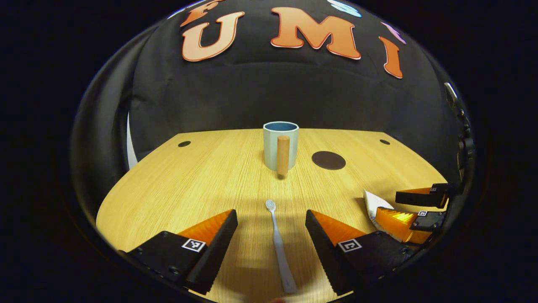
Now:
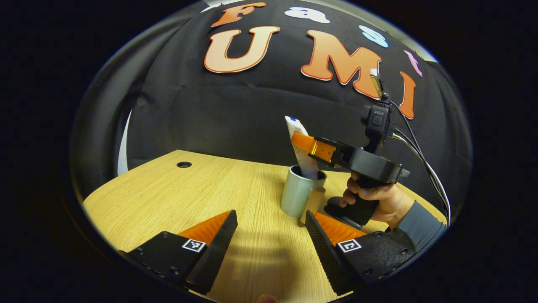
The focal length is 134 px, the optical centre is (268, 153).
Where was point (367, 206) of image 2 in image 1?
moved
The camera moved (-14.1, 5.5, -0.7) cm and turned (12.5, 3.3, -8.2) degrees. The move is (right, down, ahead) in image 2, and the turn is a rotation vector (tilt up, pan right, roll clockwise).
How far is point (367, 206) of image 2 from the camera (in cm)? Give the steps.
Same point in image 1: it moved, so can't triangulate
Depth ≈ 15.3 cm
